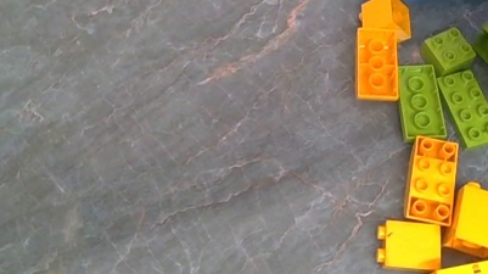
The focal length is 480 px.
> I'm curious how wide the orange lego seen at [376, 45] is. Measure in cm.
3.2
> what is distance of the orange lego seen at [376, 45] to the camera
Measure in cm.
39.1
